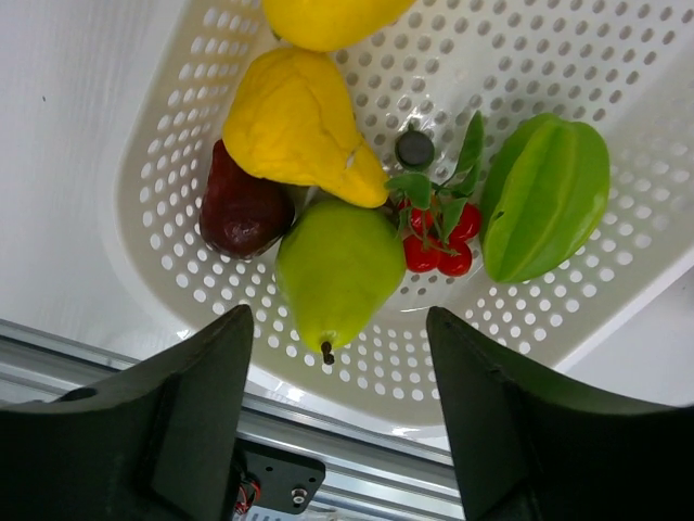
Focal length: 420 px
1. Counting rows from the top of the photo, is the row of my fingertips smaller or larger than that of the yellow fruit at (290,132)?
The row number is larger for the fingertips.
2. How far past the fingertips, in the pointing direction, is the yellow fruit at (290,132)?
That'd be 7.9 centimeters.
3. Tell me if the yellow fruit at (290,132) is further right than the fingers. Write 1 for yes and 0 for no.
0
